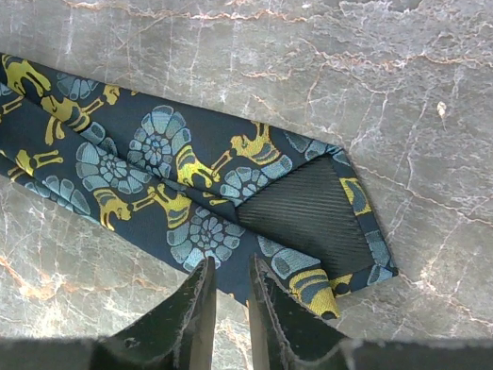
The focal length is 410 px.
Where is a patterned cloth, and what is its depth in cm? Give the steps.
Location: (147, 162)
Endpoints: (120, 235), (162, 99)
Apparent size = √((162 − 120)² + (235 − 99)²) = 142 px
Physical size ≈ 7.0 cm
Distance = focal length × physical size / apparent size = 410 × 7.0 / 142 = 20.2 cm
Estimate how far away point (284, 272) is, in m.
0.173
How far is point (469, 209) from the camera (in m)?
0.155
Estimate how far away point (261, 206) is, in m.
0.183
